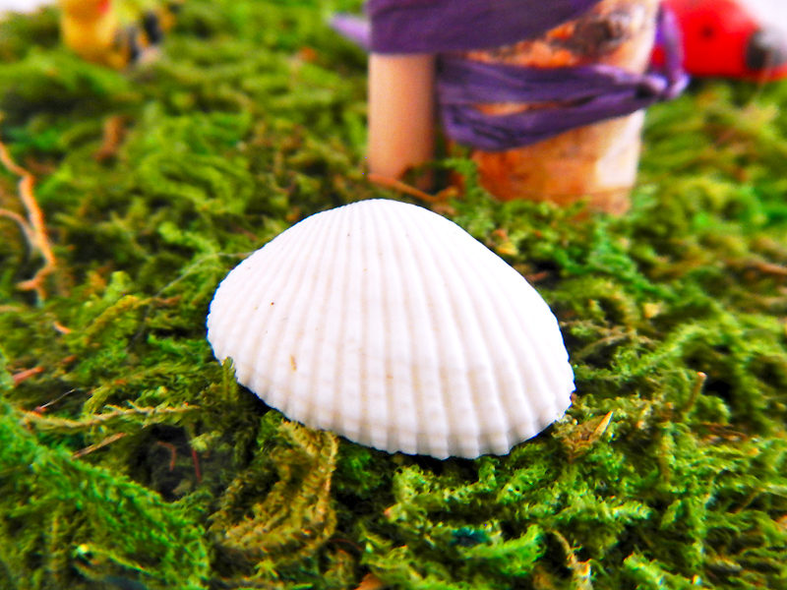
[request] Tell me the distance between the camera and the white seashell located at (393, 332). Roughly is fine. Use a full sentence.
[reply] The white seashell located at (393, 332) sits 7 centimetres from the camera.
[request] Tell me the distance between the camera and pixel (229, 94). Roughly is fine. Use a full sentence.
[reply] Pixel (229, 94) sits 12 centimetres from the camera.
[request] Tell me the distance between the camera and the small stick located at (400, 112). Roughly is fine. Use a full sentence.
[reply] The small stick located at (400, 112) sits 10 centimetres from the camera.
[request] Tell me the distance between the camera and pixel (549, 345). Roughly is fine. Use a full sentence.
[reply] Pixel (549, 345) sits 8 centimetres from the camera.
